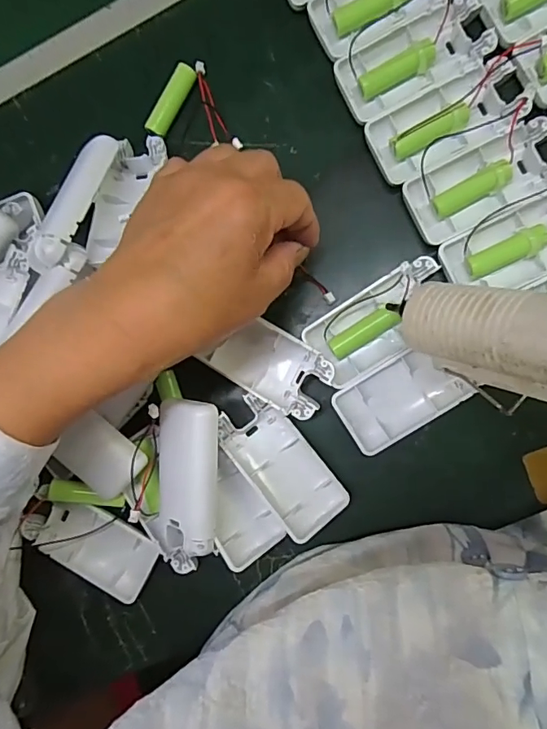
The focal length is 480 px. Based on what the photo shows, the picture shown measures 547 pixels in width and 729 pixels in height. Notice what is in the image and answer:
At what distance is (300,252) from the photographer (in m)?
0.269

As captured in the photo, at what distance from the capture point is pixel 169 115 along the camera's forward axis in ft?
1.069

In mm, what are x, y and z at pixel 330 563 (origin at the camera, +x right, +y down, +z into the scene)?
(32, 113, 271)

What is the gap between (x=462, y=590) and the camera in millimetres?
195

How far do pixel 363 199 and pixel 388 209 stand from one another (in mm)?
18

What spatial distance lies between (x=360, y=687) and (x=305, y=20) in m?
0.373

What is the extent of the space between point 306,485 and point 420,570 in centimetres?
11.3

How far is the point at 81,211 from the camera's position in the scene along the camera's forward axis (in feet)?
0.951

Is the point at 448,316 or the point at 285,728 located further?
the point at 448,316

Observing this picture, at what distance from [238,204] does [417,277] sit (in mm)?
142

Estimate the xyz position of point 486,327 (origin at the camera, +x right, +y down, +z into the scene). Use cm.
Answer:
(9.8, -1.7, 21.9)

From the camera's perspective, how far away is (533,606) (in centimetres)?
17.9

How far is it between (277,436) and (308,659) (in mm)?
147

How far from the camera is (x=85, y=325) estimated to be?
20.0cm

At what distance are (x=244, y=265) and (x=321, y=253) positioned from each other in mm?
118

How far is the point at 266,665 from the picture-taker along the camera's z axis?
7.31 inches

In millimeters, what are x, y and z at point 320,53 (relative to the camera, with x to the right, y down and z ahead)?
(31, -205, 313)

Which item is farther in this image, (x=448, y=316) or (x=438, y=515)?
(x=438, y=515)

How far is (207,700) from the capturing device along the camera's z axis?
17.3 centimetres

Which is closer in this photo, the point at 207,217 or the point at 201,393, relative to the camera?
the point at 207,217

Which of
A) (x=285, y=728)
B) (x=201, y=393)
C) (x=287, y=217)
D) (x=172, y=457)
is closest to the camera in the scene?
(x=285, y=728)

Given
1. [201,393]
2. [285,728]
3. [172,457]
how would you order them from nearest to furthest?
[285,728] < [172,457] < [201,393]

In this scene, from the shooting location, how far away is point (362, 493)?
1.006ft
